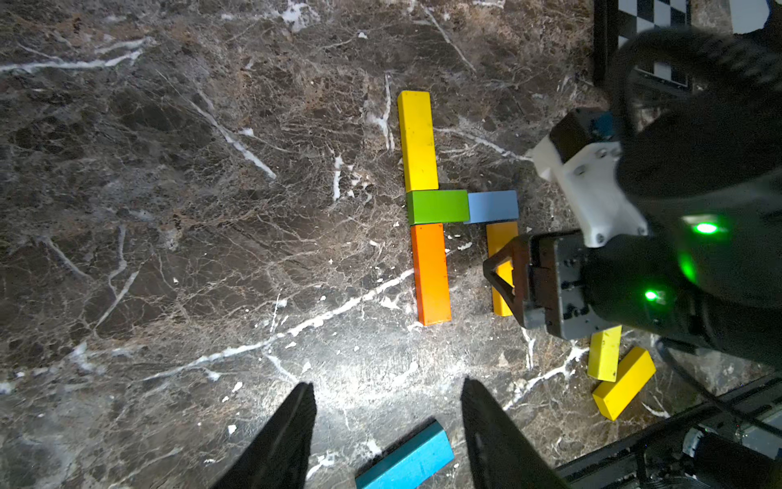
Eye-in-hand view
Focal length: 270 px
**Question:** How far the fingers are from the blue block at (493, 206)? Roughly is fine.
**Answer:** 23 centimeters.

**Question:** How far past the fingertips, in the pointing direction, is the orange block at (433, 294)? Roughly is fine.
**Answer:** 15 centimeters.

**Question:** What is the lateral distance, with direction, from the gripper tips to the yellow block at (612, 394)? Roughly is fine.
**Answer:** Right: 27 centimeters.

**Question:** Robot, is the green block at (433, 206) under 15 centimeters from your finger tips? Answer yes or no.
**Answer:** No.

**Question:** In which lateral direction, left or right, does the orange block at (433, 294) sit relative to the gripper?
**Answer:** Right.

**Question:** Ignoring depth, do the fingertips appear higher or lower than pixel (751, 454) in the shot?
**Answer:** Higher.

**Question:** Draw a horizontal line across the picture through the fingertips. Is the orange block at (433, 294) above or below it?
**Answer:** Above.

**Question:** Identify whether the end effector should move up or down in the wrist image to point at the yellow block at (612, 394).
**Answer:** Down.

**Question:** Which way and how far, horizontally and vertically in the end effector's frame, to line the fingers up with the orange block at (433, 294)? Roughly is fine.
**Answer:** Right: 5 centimeters; down: 7 centimeters.

